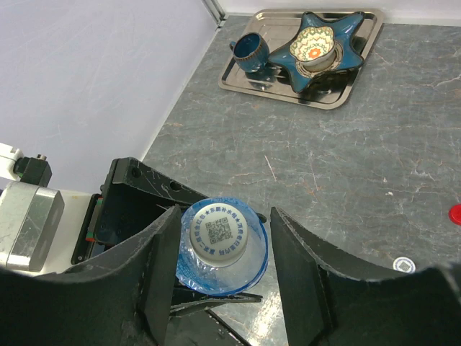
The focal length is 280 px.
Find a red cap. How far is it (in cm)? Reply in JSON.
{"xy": [455, 212], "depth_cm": 42.3}
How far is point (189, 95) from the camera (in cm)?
81.1
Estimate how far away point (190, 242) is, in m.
0.17
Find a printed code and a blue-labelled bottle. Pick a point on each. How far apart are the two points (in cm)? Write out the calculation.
Printed code: pixel (218, 228), depth: about 15.8 cm
Blue-labelled bottle: pixel (223, 246), depth: about 15.3 cm
Gap across the image: about 0.9 cm
Depth gap = 15.8 - 15.3 = 0.5 cm
Distance = sqrt(gap across the image^2 + depth gap^2) = sqrt(0.9^2 + 0.5^2) = 1.0 cm
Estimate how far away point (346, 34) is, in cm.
59.7
